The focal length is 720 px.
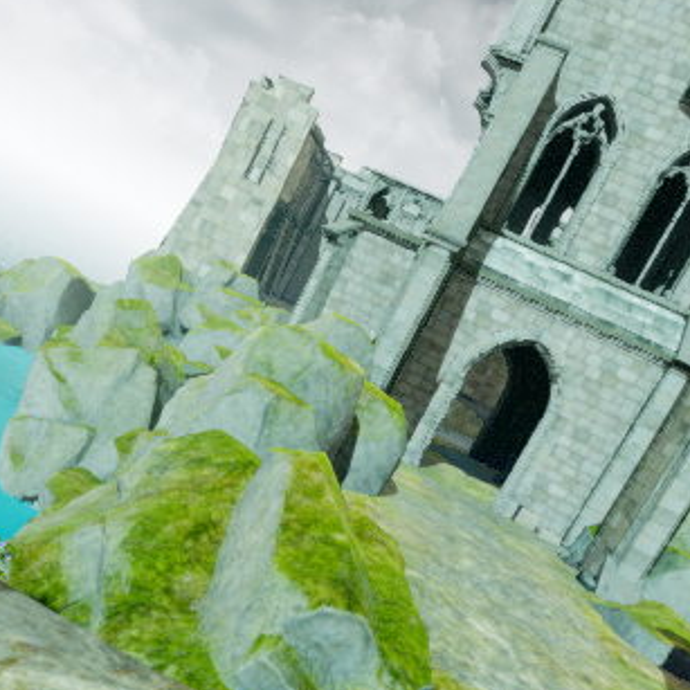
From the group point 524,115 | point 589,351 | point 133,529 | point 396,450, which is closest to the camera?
point 133,529

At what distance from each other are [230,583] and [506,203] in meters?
17.2

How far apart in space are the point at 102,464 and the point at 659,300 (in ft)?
55.5

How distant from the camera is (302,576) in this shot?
21.3 feet

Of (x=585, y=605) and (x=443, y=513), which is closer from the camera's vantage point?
(x=585, y=605)

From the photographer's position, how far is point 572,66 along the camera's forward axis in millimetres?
21931

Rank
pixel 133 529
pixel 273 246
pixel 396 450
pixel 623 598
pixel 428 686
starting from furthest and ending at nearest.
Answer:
pixel 273 246
pixel 623 598
pixel 396 450
pixel 133 529
pixel 428 686

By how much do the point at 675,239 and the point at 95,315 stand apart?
2112cm

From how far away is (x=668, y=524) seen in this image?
16859 mm

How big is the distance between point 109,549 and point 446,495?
13.2 metres

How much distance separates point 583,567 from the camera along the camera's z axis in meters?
18.6

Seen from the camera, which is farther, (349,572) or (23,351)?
(23,351)

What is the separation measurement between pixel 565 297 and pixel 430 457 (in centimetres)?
733

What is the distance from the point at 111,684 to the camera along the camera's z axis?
5.00 metres

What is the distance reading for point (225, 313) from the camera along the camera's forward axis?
43.2 metres

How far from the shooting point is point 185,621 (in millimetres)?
6914

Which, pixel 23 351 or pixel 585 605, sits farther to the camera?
pixel 23 351

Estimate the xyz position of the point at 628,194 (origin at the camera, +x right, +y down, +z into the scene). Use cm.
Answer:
(749, -399, 2178)

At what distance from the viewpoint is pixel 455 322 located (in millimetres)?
21482

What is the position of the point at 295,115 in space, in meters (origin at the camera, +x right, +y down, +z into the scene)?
(-3.49, -14.12, 46.33)

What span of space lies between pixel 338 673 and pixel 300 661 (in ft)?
1.31

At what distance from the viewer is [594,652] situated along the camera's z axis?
41.4ft

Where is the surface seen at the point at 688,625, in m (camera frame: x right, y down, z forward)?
(7.06, 6.02, 16.18)
